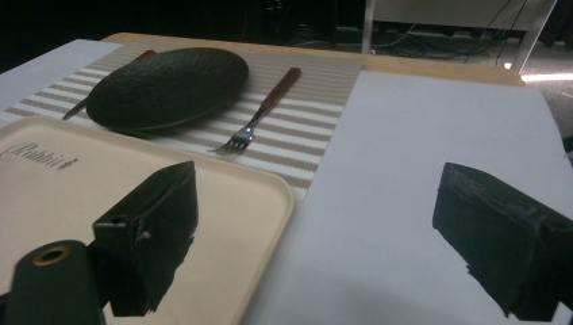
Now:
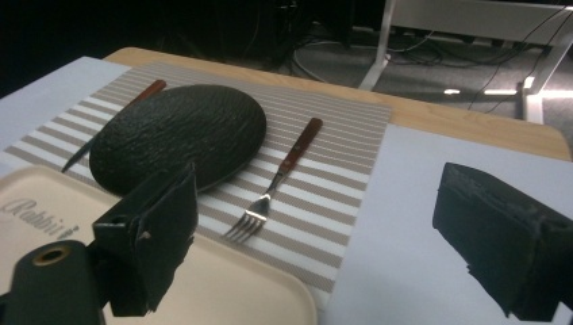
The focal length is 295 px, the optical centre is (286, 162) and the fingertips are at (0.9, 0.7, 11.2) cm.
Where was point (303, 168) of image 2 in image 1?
[283, 105]
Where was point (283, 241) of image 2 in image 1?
[264, 157]
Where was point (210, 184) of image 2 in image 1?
[196, 115]
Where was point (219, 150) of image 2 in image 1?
[206, 95]
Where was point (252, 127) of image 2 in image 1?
[235, 76]
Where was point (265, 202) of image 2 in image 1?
[248, 131]
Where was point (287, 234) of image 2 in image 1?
[268, 152]
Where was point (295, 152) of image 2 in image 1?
[275, 92]
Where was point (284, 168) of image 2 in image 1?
[265, 105]
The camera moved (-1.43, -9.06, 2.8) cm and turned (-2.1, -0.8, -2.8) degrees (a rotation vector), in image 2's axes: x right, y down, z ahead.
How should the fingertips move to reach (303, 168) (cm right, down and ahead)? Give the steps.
In image 1: (283, 105)
Lens distortion: small
Corrected for the turn = (283, 105) rotated by (2.1, 0.8, 2.8) degrees = (290, 94)
Disparity in y = 94 - 168 = -74 px
Pixels from centre = 94 - 162 = -68 px
Depth = (focal length · move down - pixels from centre · move ahead) / disparity = (295 · (-9.06) - (-68) · 2.8) / (-74) = (-2672.7 - (-190.4)) / (-74) = -2482.3 / (-74) = 33.5 cm
Right of the camera = (x - centre x) · depth / focal length = (303 - 286) · 33.5 / 295 = 1.9 cm
Down from the camera = (y - centre y) · depth / focal length = (168 - 162) · 33.5 / 295 = 0.7 cm
Offset = (right, down, depth) - fingertips = (1.9, 0.7, 33.5) - (0.9, 0.7, 11.2) = (1.0, 0.0, 22.3) cm
Is that point where the fingertips would close? no
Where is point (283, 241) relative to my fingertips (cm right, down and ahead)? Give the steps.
In image 1: (264, 157)
Lens distortion: small
Corrected for the turn = (264, 157) rotated by (2.1, 0.8, 2.8) degrees = (269, 145)
Disparity in y = 145 - 241 = -96 px
Pixels from centre = 145 - 162 = -17 px
Depth = (focal length · move down - pixels from centre · move ahead) / disparity = (295 · (-9.06) - (-17) · 2.8) / (-96) = (-2672.7 - (-47.6)) / (-96) = -2625.1 / (-96) = 27.3 cm
Right of the camera = (x - centre x) · depth / focal length = (283 - 286) · 27.3 / 295 = -0.3 cm
Down from the camera = (y - centre y) · depth / focal length = (241 - 162) · 27.3 / 295 = 7.3 cm
Offset = (right, down, depth) - fingertips = (-0.3, 7.3, 27.3) - (0.9, 0.7, 11.2) = (-1.2, 6.6, 16.1) cm
Is that point where the fingertips would close? no
